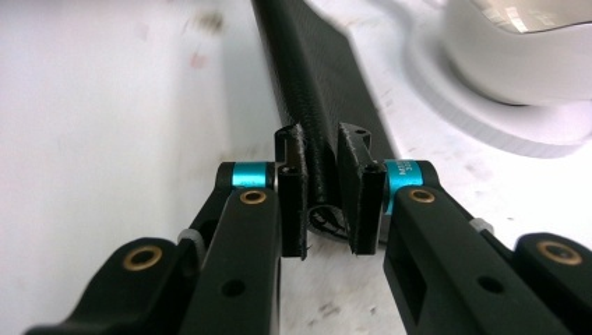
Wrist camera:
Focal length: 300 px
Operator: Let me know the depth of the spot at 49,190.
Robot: 5.8 inches
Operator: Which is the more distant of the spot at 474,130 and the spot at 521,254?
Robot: the spot at 474,130
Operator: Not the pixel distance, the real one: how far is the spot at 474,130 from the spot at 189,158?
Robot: 7.8 inches
